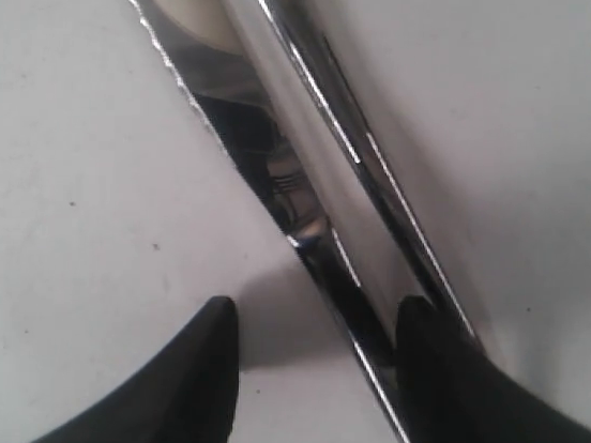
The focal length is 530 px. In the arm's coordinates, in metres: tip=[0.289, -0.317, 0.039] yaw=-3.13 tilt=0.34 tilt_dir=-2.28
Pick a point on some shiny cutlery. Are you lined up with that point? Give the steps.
Shiny cutlery: pixel (291, 143)
Going straight down, the gripper lands at: (308, 320)
Gap right in the image ≈ -0.004 m
Gap up in the image ≈ 0.043 m
Image right, in the arm's axes = (cos(yaw), sin(yaw)) = (cos(-3.13), sin(-3.13)) = (-1.000, -0.012)
Image up, in the arm's axes = (-sin(yaw), cos(yaw)) = (0.012, -1.000)
Move = gap right × image right + gap up × image up = -0.004 × (-1.000, -0.012) + 0.043 × (0.012, -1.000) = (0.005, -0.043) m
Target = tip + move = (0.289, -0.317) + (0.005, -0.043) = (0.294, -0.360) m
Distance to move = √(0.005² + (-0.043)²) = 0.043 m
Lined up (within 0.02 m)? 0.043 ≥ 0.02, so no
